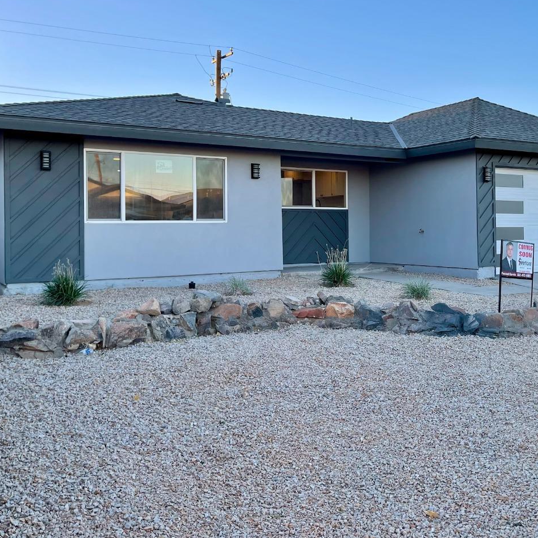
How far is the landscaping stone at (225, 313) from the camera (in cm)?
591.0
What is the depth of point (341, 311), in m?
6.22
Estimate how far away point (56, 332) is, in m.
4.99
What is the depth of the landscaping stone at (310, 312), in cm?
625.8
